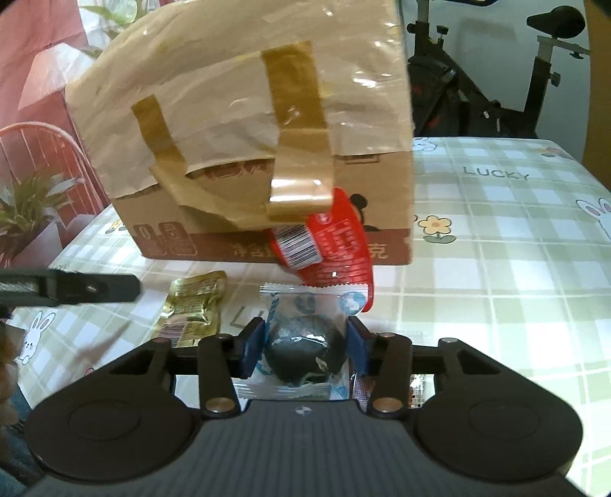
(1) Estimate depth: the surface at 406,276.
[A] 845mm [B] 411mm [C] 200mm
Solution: C
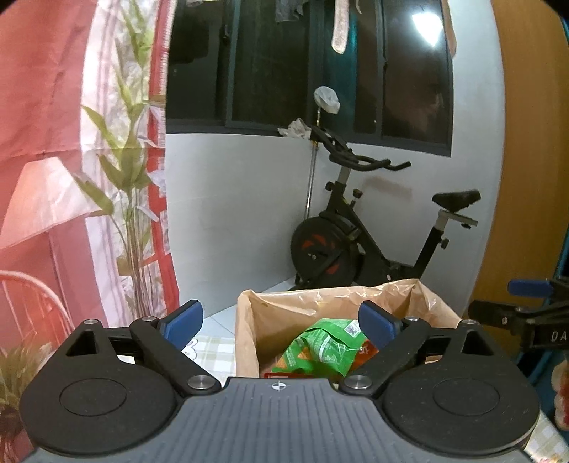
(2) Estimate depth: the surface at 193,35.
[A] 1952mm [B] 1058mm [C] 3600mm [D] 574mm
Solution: B
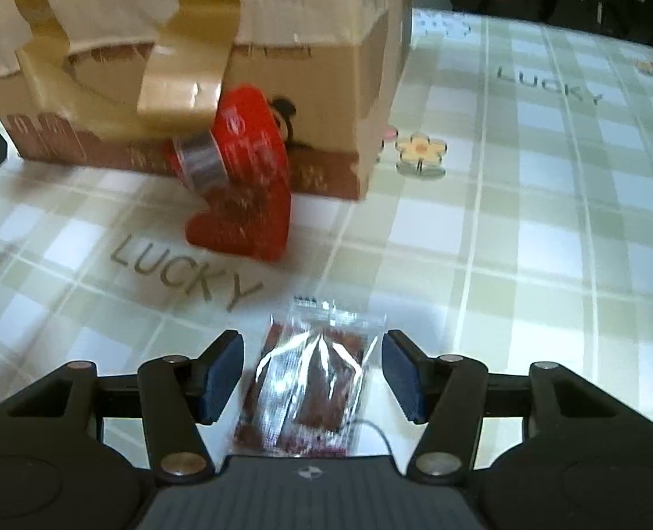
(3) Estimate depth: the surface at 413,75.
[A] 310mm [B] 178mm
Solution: A
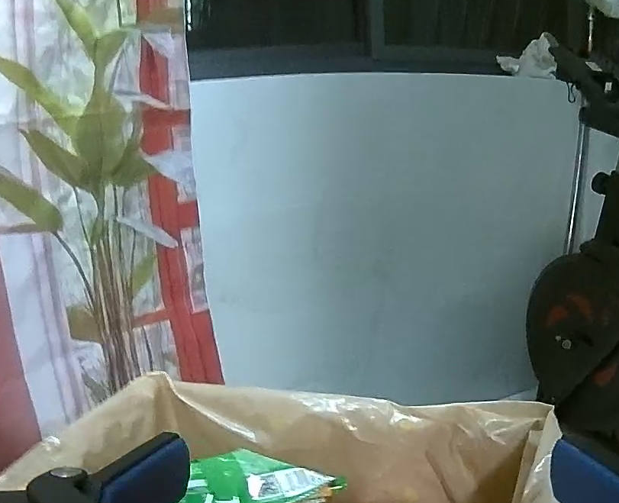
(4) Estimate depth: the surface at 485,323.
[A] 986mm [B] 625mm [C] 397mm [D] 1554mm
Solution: D
